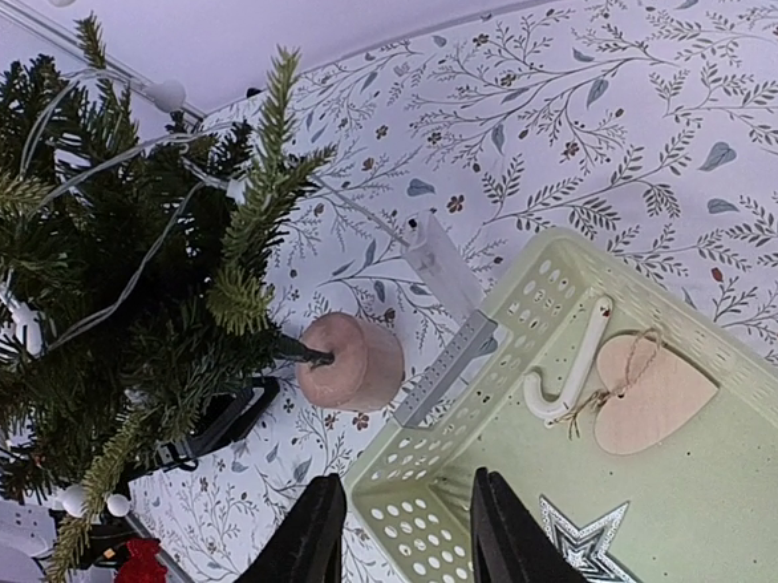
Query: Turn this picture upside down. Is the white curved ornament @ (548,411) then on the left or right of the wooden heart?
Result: right
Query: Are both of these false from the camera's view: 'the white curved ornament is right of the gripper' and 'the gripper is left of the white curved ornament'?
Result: no
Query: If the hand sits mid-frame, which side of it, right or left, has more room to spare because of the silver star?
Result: left
